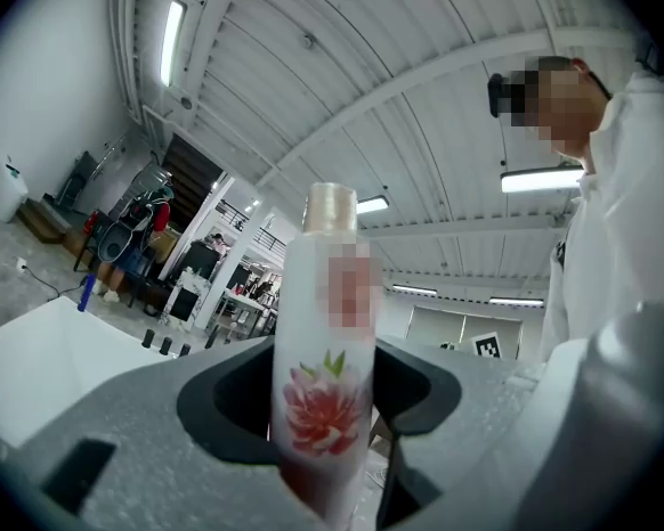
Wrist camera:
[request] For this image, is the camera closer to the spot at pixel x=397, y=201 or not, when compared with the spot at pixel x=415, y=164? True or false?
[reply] False.
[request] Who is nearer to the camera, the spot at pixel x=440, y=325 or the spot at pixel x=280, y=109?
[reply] The spot at pixel x=280, y=109.
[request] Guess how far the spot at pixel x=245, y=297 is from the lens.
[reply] 3.00 meters.
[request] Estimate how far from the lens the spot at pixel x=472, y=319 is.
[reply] 4.40 meters.
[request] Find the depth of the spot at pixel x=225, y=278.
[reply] 2.67 meters.
